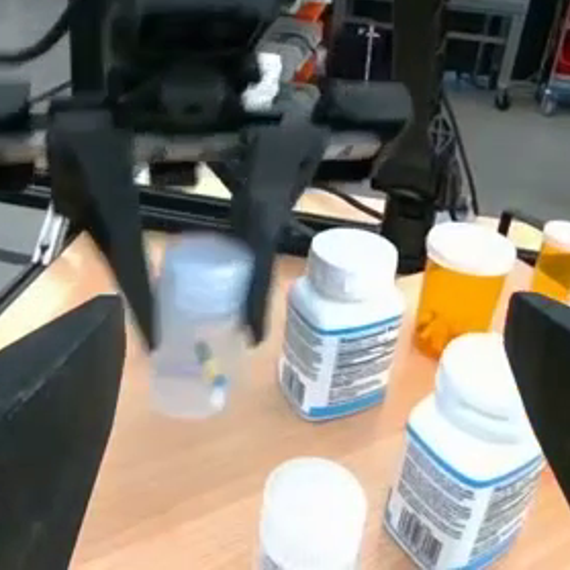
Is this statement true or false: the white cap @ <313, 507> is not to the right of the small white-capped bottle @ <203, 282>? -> false
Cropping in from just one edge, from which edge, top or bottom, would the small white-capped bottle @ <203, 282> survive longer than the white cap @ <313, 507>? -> bottom
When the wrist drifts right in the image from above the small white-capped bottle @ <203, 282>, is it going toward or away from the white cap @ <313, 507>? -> toward
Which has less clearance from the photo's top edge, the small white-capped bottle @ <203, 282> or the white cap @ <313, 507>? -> the small white-capped bottle
